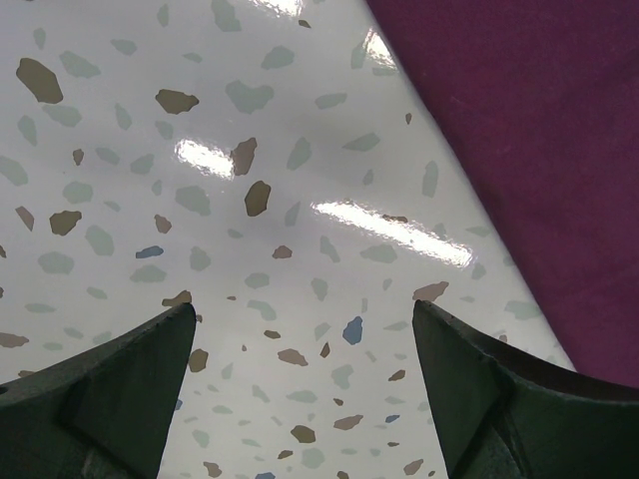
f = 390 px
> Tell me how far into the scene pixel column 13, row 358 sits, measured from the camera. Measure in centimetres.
24.6
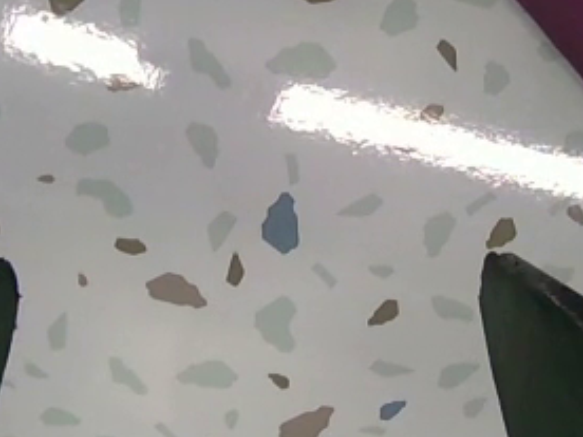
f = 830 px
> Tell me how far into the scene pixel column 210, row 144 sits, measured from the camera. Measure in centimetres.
26.3
